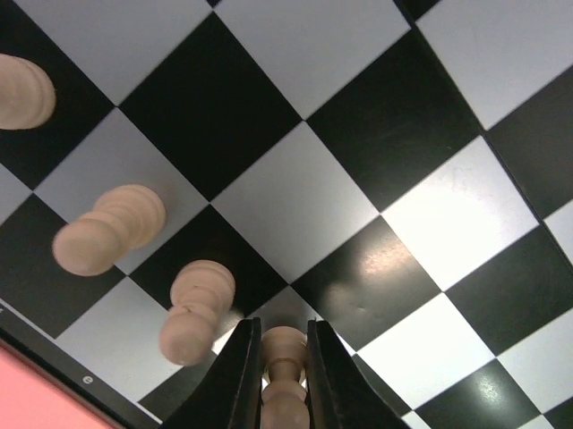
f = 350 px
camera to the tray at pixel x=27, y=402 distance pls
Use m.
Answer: The depth is 0.124 metres.
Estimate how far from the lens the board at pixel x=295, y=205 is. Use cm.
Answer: Its depth is about 9.1 centimetres.
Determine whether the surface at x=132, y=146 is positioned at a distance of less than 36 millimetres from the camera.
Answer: No
